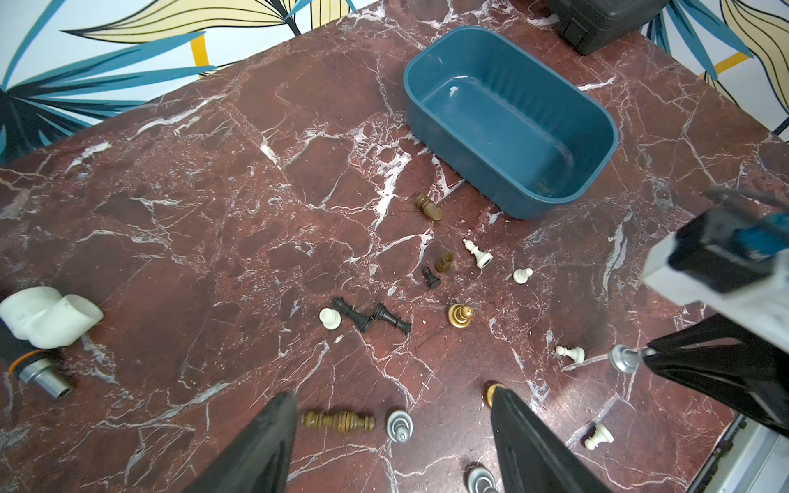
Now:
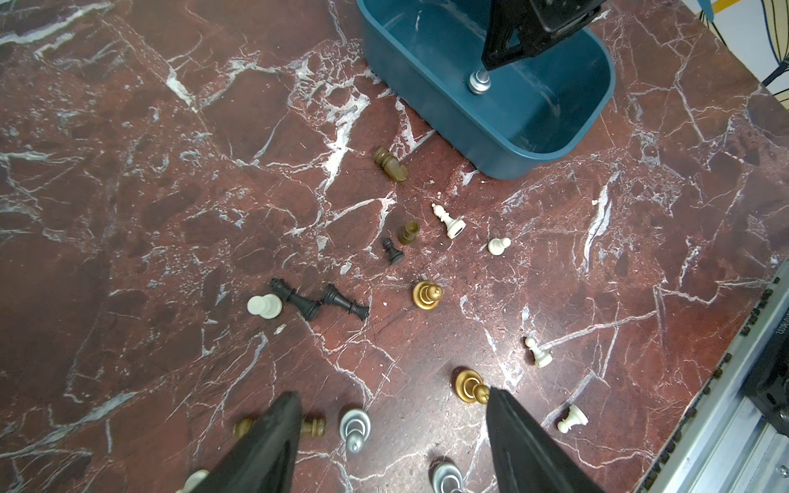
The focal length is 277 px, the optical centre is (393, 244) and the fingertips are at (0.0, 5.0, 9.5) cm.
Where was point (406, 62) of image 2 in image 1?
[439, 127]
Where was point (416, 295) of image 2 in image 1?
[450, 315]
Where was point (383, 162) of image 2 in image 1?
[422, 206]
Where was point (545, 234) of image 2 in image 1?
[565, 266]
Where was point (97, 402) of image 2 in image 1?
[200, 389]
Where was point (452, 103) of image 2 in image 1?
[477, 158]
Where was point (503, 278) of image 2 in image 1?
[527, 304]
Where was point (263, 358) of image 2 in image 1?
[325, 362]
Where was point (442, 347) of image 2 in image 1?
[474, 362]
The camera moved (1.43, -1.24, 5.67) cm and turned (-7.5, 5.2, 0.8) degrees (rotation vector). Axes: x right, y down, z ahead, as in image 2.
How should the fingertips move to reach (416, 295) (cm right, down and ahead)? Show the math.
In image 1: (450, 315)
Lens distortion: small, but non-square pixels can throw off triangulation
Depth by eye ≈ 25.2 cm
Right of the camera ≈ 2.0 cm
Down from the camera ≈ 4.3 cm
From the fingertips = (right, down, depth) - fingertips = (2.0, 4.3, 25.2) - (0.0, 5.0, 9.5) = (2.0, -0.7, 15.7) cm
Between the fingers? no
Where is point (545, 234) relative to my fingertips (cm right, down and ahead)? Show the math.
In image 1: (565, 266)
Lens distortion: small
Without the rotation = (565, 266) rotated by (7.5, -5.2, -0.8) degrees = (532, 227)
Shift in x = 532 - 545 = -13 px
Pixels from centre = 532 - 393 = 139 px
Depth = (focal length × move right - pixels from centre × move ahead) / shift = (277 × 1.43 - 139 × 5.67) / (-13) = (396.11 - 788.13) / (-13) = -392.02 / (-13) = 30.2 cm
Right of the camera = (x - centre x) × depth / focal length = (545 - 393) × 30.2 / 277 = 16.6 cm
Down from the camera = (y - centre y) × depth / focal length = (234 - 244) × 30.2 / 277 = -1.1 cm
From the fingertips = (right, down, depth) - fingertips = (16.6, -1.1, 30.2) - (0.0, 5.0, 9.5) = (16.6, -6.1, 20.7) cm
Between the fingers? no
